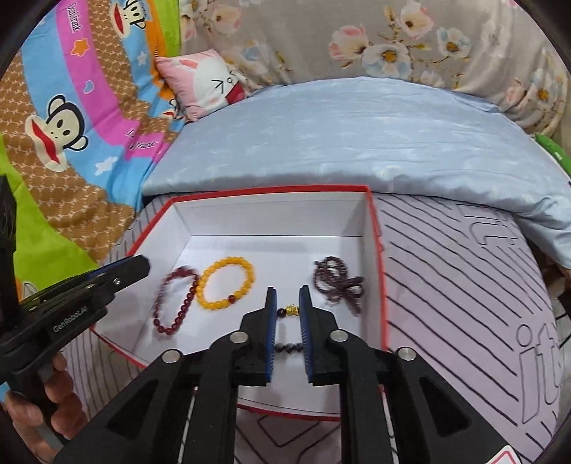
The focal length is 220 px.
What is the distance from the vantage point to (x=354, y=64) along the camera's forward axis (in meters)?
0.698

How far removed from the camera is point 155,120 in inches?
21.62

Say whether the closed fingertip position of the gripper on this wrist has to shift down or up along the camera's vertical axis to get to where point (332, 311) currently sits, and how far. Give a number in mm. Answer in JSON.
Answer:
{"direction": "down", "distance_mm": 24}

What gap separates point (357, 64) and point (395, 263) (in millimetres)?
947

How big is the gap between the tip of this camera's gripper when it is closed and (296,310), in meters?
0.059

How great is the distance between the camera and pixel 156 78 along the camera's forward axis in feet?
1.867

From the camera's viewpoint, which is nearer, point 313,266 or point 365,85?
point 313,266

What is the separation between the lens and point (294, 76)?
808 millimetres

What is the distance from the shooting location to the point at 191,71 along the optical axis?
0.612 metres

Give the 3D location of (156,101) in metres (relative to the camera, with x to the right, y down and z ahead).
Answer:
(-0.466, -0.493, 0.571)

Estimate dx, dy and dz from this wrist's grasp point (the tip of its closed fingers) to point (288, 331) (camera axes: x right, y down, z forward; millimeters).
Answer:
(0, 40, 45)

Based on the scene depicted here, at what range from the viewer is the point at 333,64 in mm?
722

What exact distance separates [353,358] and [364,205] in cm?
16.2

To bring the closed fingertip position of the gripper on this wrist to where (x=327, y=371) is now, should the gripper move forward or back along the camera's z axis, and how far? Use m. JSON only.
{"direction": "back", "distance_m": 0.065}

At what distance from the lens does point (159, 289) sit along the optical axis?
0.223m

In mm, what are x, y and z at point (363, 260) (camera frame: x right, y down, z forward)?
(76, 20, 210)

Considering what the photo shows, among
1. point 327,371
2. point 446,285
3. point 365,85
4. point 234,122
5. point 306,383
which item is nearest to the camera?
point 327,371

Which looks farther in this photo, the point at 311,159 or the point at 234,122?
the point at 234,122

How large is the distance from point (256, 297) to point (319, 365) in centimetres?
14.2

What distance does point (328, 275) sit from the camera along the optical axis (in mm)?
196

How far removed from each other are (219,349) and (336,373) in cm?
4.2

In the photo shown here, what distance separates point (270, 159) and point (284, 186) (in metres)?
0.140

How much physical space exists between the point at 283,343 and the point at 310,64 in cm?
104.3

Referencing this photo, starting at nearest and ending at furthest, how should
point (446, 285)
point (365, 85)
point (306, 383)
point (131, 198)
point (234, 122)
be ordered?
point (306, 383) < point (446, 285) < point (131, 198) < point (234, 122) < point (365, 85)

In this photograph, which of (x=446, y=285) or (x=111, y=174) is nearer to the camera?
(x=446, y=285)

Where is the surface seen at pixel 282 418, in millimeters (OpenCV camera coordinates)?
(-3, 130, 123)

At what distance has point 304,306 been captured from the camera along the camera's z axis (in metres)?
0.102
